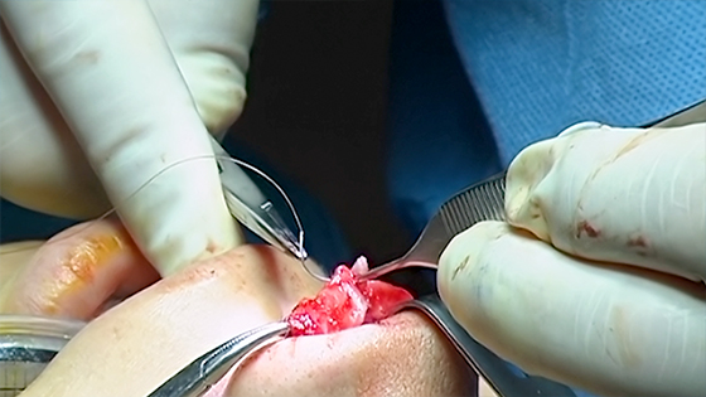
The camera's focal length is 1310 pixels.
range to the surgical instrument @ [255, 206] (inches): 11
